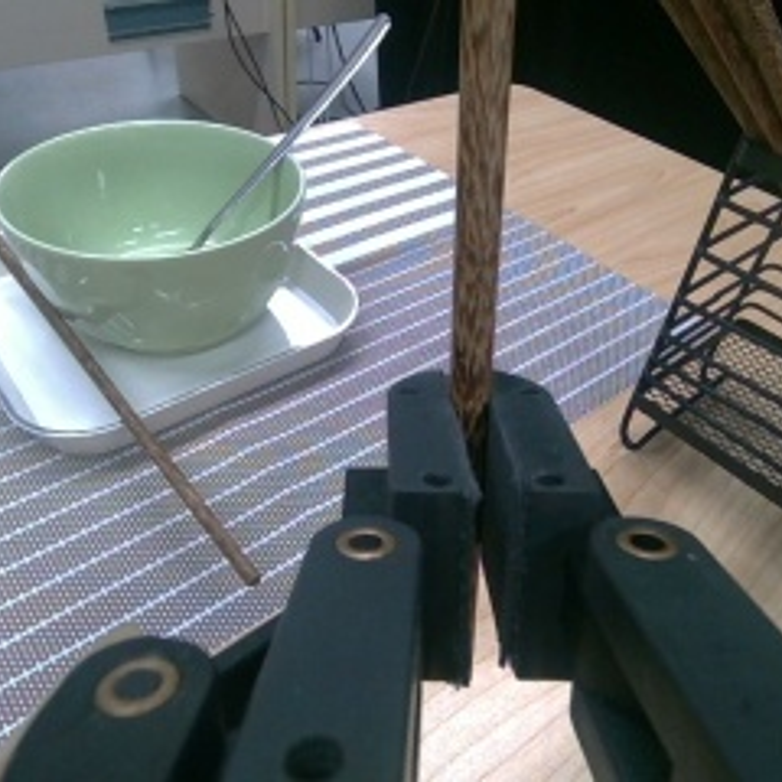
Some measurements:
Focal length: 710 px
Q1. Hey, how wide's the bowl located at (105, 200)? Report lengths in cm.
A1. 10.3 cm

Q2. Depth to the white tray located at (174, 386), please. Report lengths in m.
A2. 0.291 m

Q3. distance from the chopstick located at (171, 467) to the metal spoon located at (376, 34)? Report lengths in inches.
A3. 8.1 in

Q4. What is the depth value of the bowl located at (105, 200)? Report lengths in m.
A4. 0.322 m

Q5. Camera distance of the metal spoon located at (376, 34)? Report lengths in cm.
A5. 30.7 cm

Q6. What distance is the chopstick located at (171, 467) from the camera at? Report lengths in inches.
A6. 9.2 in

